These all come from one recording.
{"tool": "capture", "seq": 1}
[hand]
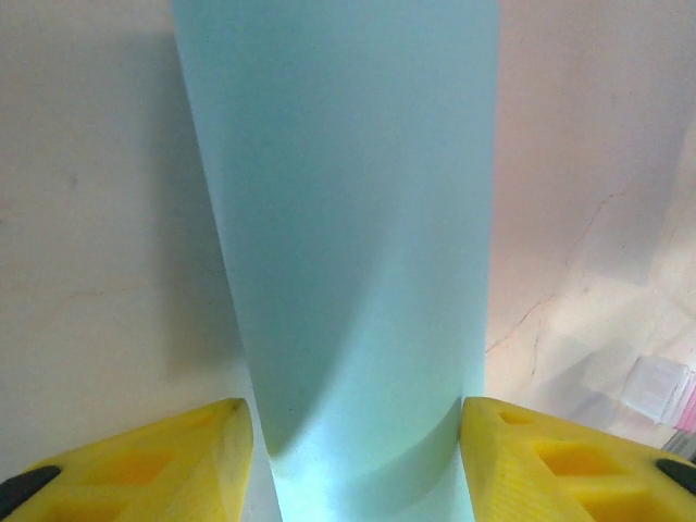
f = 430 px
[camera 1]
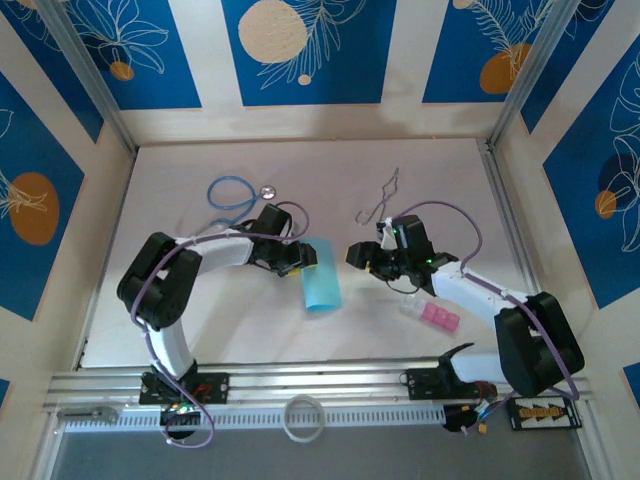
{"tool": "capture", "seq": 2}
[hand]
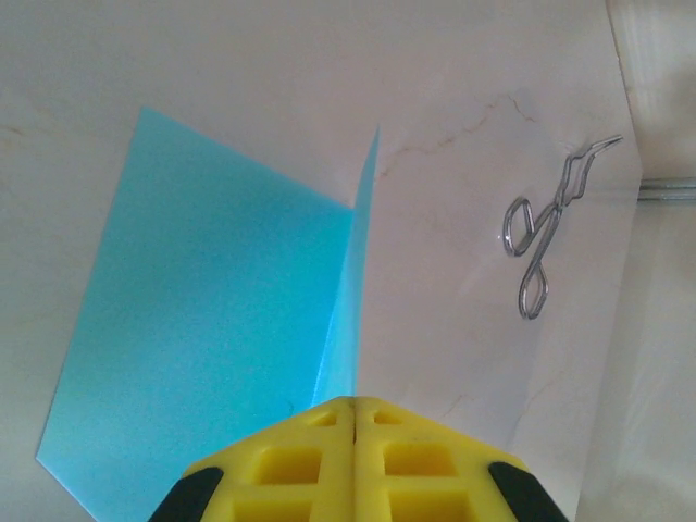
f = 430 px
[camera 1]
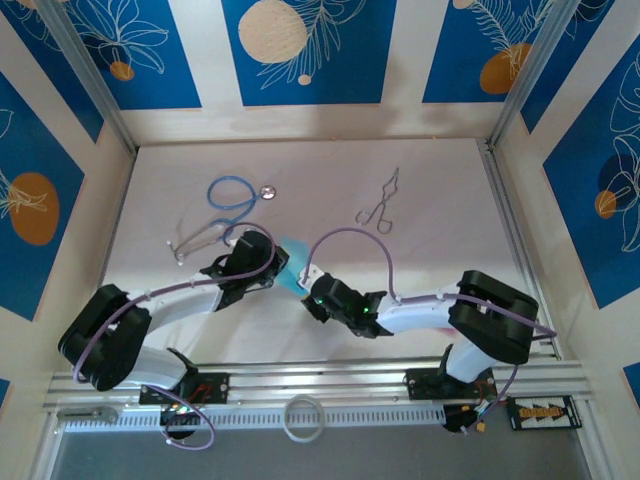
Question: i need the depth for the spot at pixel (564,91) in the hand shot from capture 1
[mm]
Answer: Around 141 mm

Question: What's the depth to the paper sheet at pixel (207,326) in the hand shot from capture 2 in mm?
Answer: Around 145 mm

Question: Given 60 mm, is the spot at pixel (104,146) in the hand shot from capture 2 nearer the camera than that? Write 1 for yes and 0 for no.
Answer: 0

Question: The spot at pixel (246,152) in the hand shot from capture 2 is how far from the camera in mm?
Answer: Around 150 mm

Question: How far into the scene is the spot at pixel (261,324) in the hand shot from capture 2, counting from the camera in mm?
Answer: Around 161 mm

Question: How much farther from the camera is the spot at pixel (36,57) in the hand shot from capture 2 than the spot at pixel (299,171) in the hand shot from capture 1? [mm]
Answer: 38 mm

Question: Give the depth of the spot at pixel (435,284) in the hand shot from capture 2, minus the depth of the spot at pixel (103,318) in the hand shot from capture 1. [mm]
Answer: 174 mm

